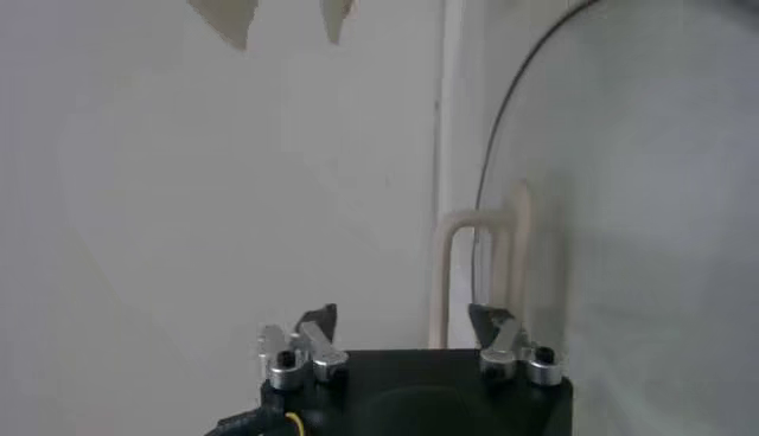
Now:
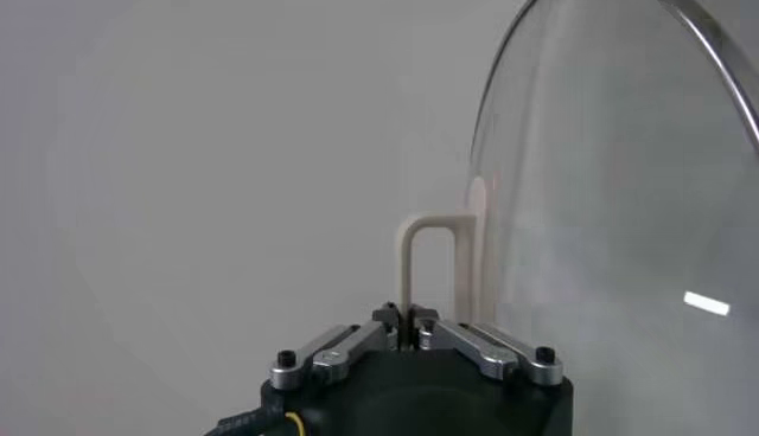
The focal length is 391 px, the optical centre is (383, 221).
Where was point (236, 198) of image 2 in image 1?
[171, 240]
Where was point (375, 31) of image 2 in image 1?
[295, 71]
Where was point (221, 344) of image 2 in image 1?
[165, 390]
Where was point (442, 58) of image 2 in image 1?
[362, 92]
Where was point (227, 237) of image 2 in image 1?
[164, 280]
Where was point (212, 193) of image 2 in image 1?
[146, 238]
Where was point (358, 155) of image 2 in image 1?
[289, 189]
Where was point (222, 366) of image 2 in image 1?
[168, 413]
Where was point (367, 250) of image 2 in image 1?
[306, 281]
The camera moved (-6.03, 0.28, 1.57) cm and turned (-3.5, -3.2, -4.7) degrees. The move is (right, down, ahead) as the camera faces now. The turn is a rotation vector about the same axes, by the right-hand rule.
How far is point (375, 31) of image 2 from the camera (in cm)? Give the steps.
Match in image 1: (295, 71)
Lens distortion: small
Corrected for the turn = (295, 71) rotated by (3.5, 3.2, 4.7) degrees = (329, 39)
Disparity in x = 329 - 375 = -46 px
Pixels from centre = 329 - 383 = -54 px
Depth = (focal length · move right - pixels from centre · move ahead) / disparity = (391 · (-6.03) - (-54) · 1.57) / (-46) = (-2357.73 - (-84.78)) / (-46) = -2272.95 / (-46) = 49.4 cm
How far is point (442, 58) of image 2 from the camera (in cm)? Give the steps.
Match in image 1: (362, 92)
Lens distortion: small
Corrected for the turn = (362, 92) rotated by (3.5, 3.2, 4.7) degrees = (395, 65)
Disparity in x = 395 - 442 = -47 px
Pixels from centre = 395 - 383 = 12 px
Depth = (focal length · move right - pixels from centre · move ahead) / disparity = (391 · (-6.03) - 12 · 1.57) / (-47) = (-2357.73 - 18.84) / (-47) = -2376.57 / (-47) = 50.6 cm
